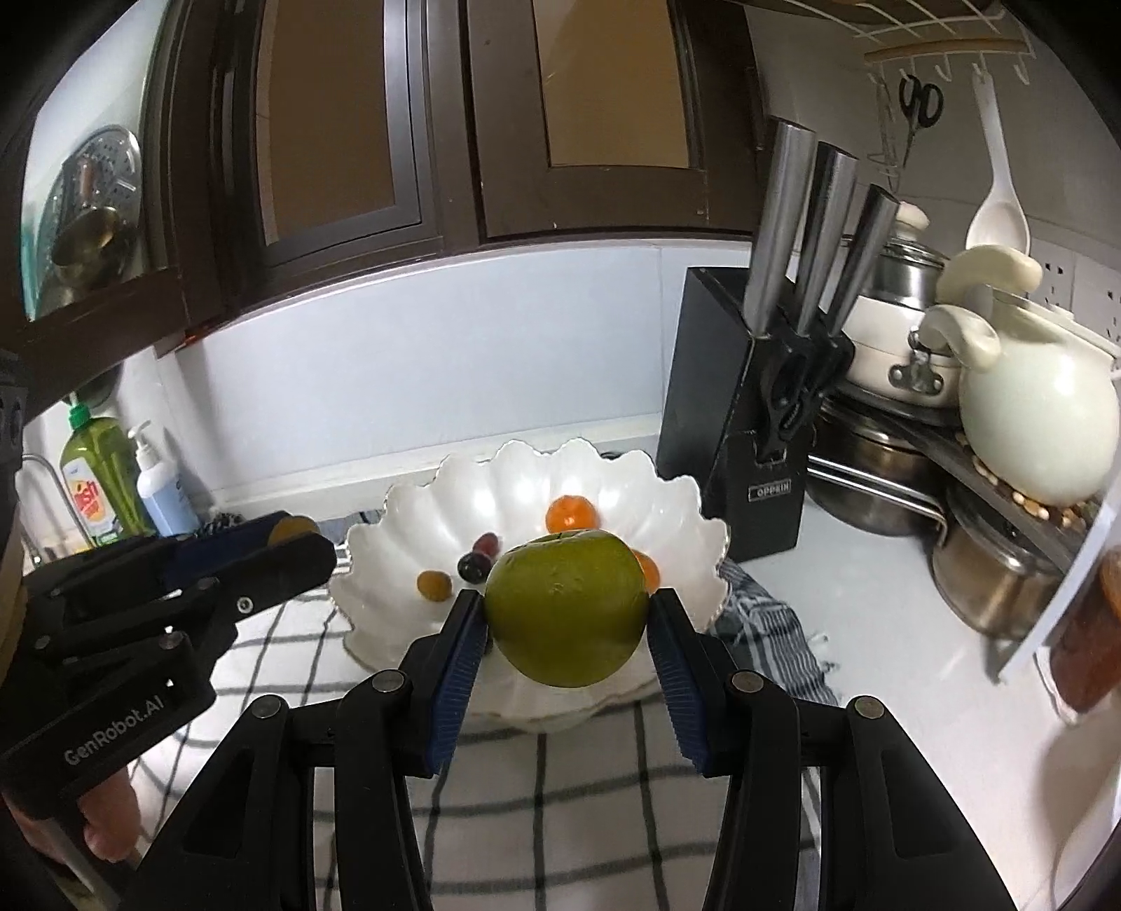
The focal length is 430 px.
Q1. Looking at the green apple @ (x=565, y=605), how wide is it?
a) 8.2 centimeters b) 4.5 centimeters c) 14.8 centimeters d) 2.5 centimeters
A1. b

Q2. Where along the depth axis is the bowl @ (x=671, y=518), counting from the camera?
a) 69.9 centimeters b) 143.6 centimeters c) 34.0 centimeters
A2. c

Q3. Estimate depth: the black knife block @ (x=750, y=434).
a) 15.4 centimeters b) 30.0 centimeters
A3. b

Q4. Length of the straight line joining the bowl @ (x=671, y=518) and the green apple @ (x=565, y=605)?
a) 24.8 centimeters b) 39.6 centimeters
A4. a

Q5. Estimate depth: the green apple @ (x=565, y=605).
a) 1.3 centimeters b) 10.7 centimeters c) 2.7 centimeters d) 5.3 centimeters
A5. b

